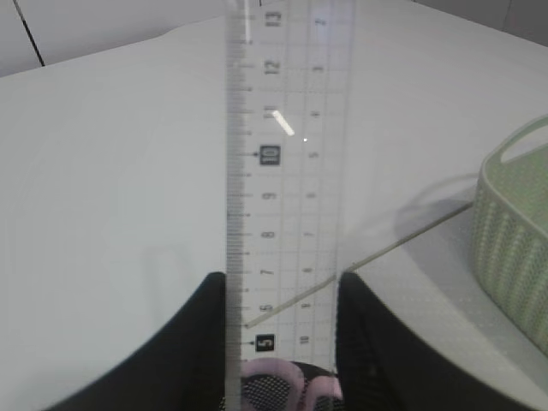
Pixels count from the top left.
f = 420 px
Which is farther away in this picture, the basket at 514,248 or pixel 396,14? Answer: Pixel 396,14.
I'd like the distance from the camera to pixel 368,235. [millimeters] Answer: 352 mm.
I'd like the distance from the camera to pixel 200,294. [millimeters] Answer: 102 mm.
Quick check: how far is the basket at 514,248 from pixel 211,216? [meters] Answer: 0.237 m.
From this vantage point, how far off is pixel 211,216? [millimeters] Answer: 380 mm.
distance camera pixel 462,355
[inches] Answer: 10.6 in.
